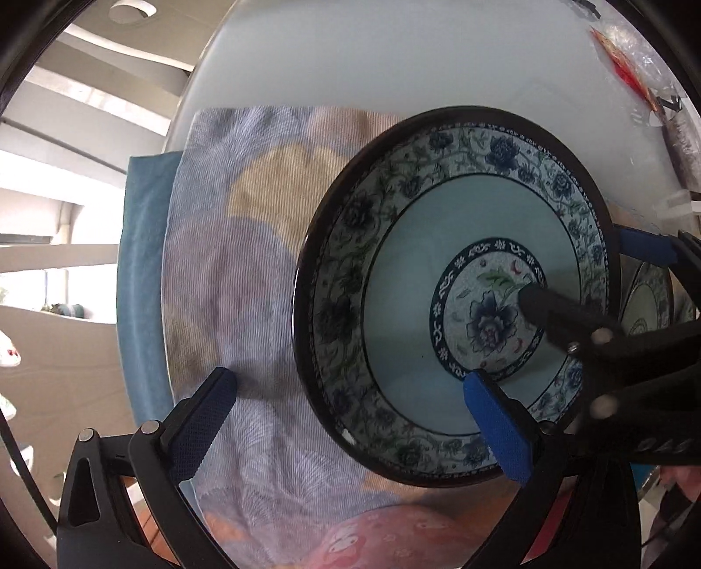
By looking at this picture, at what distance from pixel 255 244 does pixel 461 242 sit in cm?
9.6

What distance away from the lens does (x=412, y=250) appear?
12.2 cm

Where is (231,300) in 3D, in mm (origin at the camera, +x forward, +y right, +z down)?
(115, -49, 2)

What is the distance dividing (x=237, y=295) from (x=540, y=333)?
158 mm

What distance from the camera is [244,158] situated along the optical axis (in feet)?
0.375

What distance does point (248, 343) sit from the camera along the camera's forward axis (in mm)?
116

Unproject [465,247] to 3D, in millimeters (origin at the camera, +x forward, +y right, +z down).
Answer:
(123, 60, -23)

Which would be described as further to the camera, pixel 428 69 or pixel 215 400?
pixel 428 69

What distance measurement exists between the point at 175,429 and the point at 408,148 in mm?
143

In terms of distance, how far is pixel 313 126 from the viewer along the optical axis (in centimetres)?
11.2

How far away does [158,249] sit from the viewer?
0.404 ft

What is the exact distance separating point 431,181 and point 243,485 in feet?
0.635

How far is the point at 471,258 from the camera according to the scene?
124 millimetres

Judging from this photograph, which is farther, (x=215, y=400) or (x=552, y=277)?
(x=552, y=277)

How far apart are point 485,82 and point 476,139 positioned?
0.060 m

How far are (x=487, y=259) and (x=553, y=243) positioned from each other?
5.0cm

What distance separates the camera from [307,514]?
12.6 cm

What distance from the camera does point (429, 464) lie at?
113mm

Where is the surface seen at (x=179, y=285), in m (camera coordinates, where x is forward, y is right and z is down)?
(0.118, -0.081, -0.005)

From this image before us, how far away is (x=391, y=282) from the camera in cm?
12.2

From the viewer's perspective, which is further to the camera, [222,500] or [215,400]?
[222,500]
